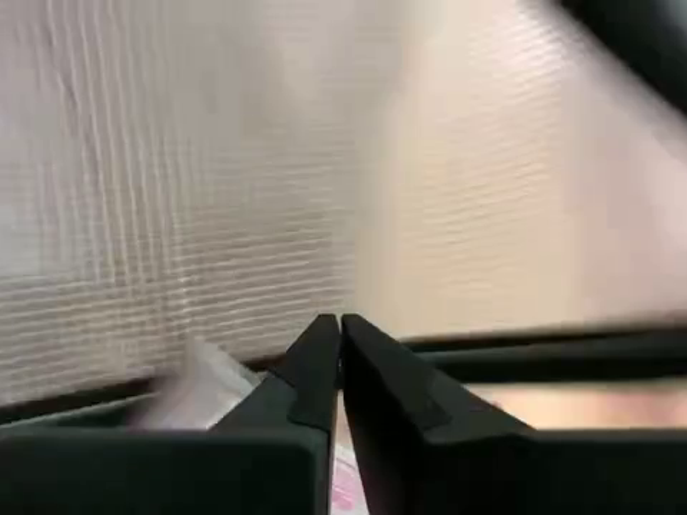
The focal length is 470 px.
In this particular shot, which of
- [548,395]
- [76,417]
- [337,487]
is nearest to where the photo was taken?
[76,417]

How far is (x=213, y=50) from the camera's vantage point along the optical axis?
12.1cm

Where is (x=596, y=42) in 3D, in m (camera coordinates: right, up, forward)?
(0.088, 0.076, 0.168)

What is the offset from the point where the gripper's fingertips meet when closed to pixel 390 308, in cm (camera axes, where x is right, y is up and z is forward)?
(1.2, 0.3, 3.6)

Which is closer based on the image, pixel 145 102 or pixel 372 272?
pixel 145 102

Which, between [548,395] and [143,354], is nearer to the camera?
[143,354]

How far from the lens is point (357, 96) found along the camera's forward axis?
0.137m

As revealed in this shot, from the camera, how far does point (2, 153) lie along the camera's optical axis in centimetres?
10.4

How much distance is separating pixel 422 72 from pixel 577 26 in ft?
0.210

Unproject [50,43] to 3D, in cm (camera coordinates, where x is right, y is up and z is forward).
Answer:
(-7.1, 5.2, 10.7)

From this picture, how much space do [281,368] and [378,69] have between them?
0.100m

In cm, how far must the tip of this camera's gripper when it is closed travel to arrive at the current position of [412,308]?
4.4

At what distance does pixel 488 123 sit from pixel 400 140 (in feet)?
0.109

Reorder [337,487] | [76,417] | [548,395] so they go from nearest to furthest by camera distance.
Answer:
[76,417] → [337,487] → [548,395]

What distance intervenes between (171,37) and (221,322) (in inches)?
3.01

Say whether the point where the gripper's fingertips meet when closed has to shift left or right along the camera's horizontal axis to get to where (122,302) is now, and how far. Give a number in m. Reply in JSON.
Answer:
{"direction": "left", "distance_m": 0.060}

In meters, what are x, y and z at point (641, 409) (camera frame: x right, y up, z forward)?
(0.116, -0.059, 0.188)

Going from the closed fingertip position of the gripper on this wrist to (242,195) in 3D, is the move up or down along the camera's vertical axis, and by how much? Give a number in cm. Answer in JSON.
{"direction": "up", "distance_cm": 3.6}

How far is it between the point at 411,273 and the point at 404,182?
0.094 ft

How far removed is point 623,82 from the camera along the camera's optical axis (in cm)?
17.4

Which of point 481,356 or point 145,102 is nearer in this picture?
point 145,102

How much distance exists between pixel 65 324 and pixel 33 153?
43 millimetres

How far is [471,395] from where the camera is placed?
0.069 meters

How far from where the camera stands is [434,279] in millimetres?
151

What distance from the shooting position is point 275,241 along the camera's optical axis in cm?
13.1

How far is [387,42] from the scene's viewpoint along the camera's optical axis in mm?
139

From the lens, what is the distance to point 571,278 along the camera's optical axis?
0.562 feet
